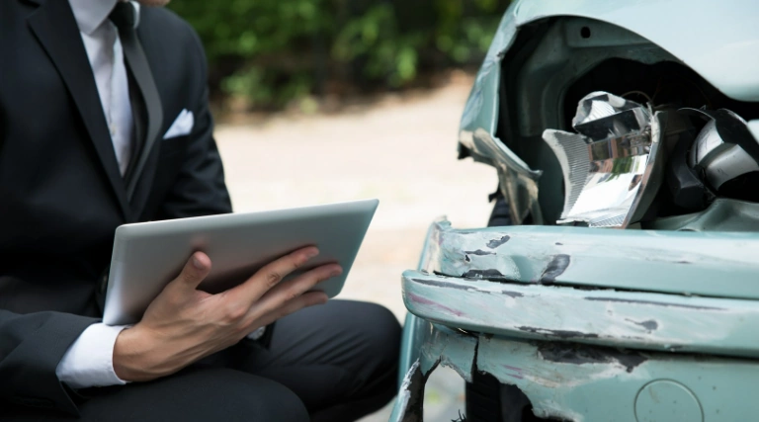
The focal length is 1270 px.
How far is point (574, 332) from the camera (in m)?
0.932
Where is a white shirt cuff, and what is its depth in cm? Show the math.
Location: (91, 359)
Edge pixels: (71, 386), (114, 326)
Apparent span = sqrt((114 - 71)^2 + (386 - 326)^2) = 74 px
Real span: about 6.5 cm
Distance = focal length * real span / apparent span = 1270 * 6.5 / 74 = 111.6 cm
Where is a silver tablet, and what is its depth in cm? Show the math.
Location: (227, 249)
Edge pixels: (109, 277), (370, 221)
Apparent span = sqrt((370 - 109)^2 + (277 - 221)^2) = 267 px
Real span: about 23.0 cm
Distance = focal length * real span / apparent span = 1270 * 23.0 / 267 = 109.4 cm
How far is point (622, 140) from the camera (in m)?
1.068
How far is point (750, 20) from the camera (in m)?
0.974
